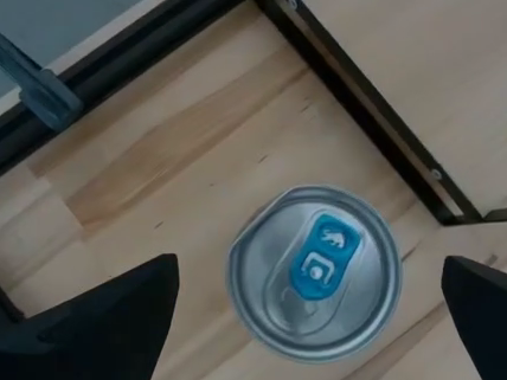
**how much do i slide the jaws over and up or down so they're lined up on the blue-tabbed can @ (x=315, y=274)
Reply in plain English.**
Approximately 0.1 cm to the left and 0.0 cm up.

**Report the depth value at the blue-tabbed can @ (x=315, y=274). Reply in plain English.**
Close to 11.1 cm.

